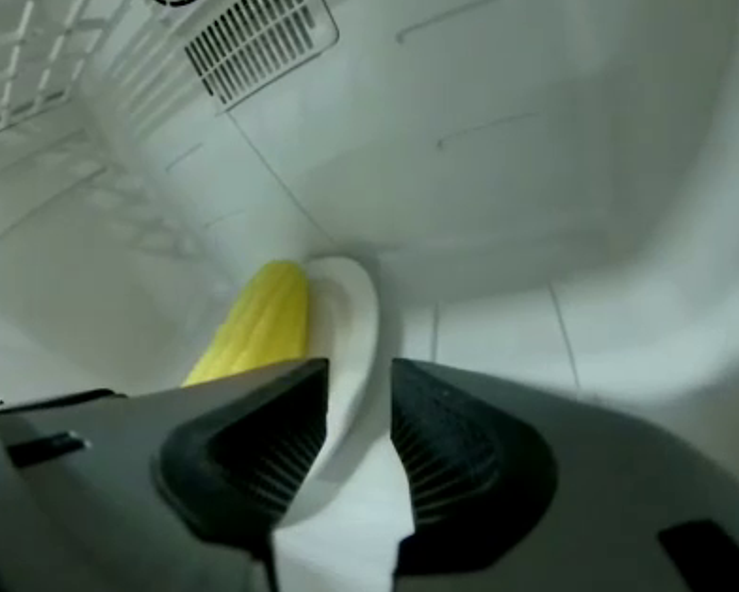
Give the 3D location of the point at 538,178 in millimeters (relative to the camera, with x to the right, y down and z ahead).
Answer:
(91, -59, 130)

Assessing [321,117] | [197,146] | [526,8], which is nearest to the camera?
[526,8]

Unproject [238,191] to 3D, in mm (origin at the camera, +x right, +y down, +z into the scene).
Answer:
(-100, -76, 193)

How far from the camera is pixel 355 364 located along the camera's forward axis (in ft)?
0.54

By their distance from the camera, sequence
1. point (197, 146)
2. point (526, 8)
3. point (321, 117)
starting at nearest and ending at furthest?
point (526, 8)
point (321, 117)
point (197, 146)

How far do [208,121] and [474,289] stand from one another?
0.20 metres

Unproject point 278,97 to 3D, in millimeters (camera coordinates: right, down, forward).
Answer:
(-55, -114, 135)

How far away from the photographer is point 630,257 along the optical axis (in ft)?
0.36

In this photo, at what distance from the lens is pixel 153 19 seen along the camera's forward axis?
10.0 centimetres

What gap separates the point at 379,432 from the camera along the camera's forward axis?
0.13 m

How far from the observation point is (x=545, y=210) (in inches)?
5.37

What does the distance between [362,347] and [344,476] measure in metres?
0.07

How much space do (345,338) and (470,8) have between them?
0.19m

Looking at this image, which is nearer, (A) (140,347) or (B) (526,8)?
(B) (526,8)

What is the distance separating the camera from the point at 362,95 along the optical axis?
126 mm

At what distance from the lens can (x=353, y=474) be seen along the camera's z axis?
0.12 m

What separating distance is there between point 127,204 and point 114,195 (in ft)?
0.05

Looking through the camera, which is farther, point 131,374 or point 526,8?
point 131,374

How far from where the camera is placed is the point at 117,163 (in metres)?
0.18

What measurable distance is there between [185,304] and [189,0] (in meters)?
0.25

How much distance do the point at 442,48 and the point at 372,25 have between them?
0.121ft

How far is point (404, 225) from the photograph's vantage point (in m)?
0.18
